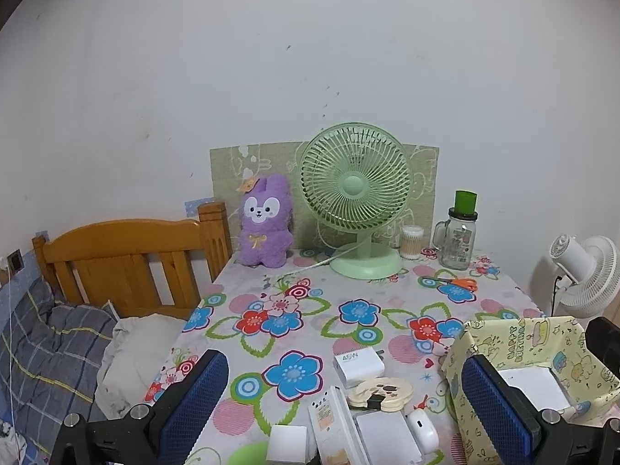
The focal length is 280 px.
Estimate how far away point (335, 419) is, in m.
0.268
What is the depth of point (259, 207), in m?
0.628
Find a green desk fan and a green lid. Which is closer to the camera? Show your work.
Green desk fan: pixel (354, 175), depth ~ 47.2 cm
Green lid: pixel (463, 198), depth ~ 58.7 cm
Depths: 47.2 < 58.7
Closer to the camera: green desk fan
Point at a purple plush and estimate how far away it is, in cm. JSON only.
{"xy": [265, 240], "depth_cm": 63.1}
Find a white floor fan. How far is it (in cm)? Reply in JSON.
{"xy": [583, 258], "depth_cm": 62.7}
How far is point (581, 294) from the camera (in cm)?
63.8
